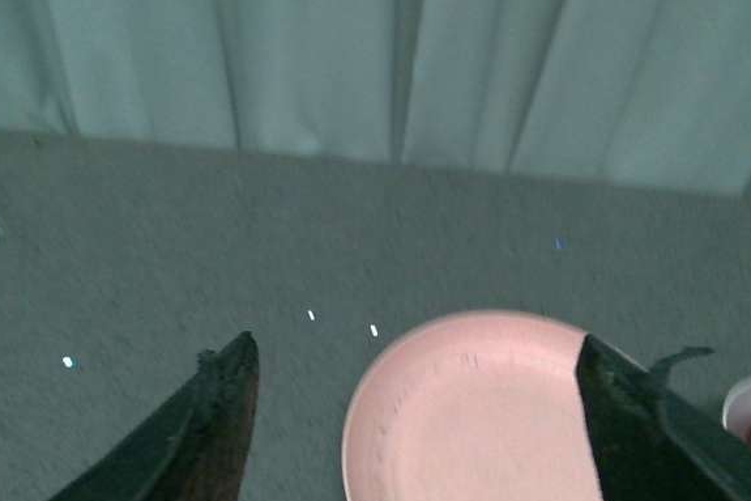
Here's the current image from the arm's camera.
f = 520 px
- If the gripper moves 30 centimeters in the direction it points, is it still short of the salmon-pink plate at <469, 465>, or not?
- No
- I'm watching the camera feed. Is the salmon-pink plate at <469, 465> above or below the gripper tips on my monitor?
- Below
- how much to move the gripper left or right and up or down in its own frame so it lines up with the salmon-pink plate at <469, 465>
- Right: 5.9 centimeters and down: 21.5 centimeters
